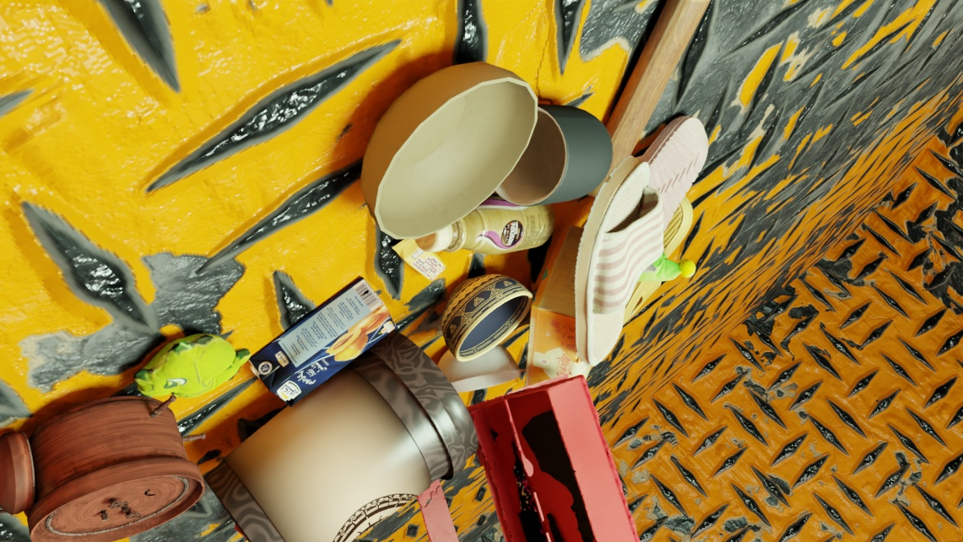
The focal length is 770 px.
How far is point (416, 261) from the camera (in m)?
0.735
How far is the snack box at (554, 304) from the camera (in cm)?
97.5
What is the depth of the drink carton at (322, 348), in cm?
72.3
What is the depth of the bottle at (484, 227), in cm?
73.4
